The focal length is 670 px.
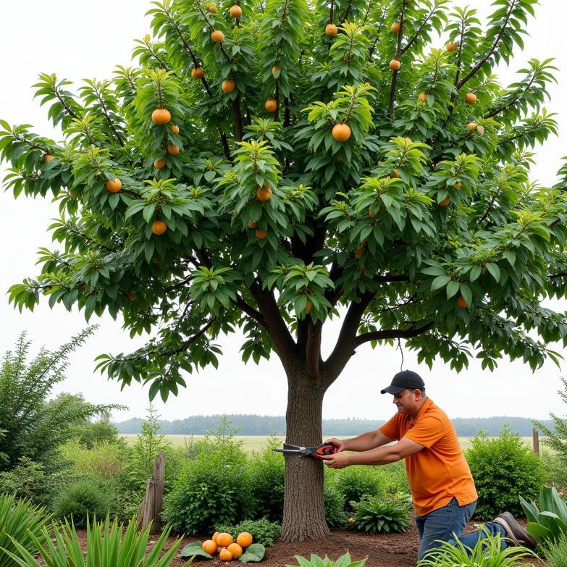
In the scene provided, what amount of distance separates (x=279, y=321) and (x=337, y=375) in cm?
87

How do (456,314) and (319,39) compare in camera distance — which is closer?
(456,314)

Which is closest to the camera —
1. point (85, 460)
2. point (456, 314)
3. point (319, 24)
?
point (456, 314)

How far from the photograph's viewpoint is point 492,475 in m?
8.32

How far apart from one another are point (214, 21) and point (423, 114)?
2.05m

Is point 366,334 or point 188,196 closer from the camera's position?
point 188,196

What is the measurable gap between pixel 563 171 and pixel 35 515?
6046 mm

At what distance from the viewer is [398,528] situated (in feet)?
25.8

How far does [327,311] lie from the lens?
17.6 ft

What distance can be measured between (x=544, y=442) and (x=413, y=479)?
5051 millimetres

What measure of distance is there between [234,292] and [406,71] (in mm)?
3124

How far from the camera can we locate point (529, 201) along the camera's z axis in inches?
266

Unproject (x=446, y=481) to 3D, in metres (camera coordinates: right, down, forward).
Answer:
(1.32, 1.61, 5.36)

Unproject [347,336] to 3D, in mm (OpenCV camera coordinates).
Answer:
(705, 577, 7259)

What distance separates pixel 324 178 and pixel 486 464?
15.3ft

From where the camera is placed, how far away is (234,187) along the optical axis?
5332 mm

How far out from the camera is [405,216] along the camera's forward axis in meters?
4.92

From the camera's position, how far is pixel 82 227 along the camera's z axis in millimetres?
7185

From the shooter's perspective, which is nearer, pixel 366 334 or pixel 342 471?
pixel 366 334

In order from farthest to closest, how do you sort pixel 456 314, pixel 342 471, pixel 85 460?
pixel 85 460
pixel 342 471
pixel 456 314

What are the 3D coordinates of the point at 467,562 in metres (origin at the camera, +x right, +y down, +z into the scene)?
(1.16, 1.75, 4.15)

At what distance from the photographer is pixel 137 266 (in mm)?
5854

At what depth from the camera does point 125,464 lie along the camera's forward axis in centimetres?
1134
